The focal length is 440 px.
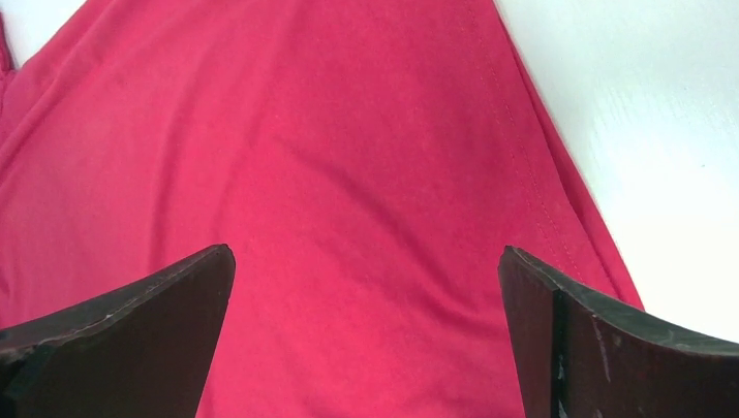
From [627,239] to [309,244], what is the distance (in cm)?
18.5

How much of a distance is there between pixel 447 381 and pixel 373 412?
0.187 ft

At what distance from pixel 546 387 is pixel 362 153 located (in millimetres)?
190

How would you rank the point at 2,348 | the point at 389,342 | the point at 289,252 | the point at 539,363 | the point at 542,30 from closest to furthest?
the point at 2,348 < the point at 539,363 < the point at 542,30 < the point at 389,342 < the point at 289,252

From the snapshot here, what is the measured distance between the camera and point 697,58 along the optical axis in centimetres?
19.8

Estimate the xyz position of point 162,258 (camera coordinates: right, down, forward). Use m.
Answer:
(-0.162, 0.039, 0.350)

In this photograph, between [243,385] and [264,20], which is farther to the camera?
[243,385]

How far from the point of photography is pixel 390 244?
0.270 meters

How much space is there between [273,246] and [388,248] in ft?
0.278

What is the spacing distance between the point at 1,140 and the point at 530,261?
1.648 feet

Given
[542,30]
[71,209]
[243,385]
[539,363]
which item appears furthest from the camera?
[71,209]

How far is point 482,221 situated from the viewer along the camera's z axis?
246mm

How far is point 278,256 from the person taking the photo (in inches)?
12.01

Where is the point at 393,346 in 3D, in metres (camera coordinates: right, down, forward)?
(0.015, 0.086, 0.277)

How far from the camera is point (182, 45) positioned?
32.0 cm

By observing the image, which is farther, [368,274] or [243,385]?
[243,385]

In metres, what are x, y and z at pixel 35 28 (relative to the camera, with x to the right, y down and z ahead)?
(-0.293, -0.159, 0.389)

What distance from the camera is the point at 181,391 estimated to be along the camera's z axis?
11.4 centimetres

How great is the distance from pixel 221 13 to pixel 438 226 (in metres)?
0.207

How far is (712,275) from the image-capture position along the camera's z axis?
0.671 feet

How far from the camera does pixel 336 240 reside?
0.935 ft

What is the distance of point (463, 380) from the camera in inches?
10.27

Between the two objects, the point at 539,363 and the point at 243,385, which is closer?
the point at 539,363
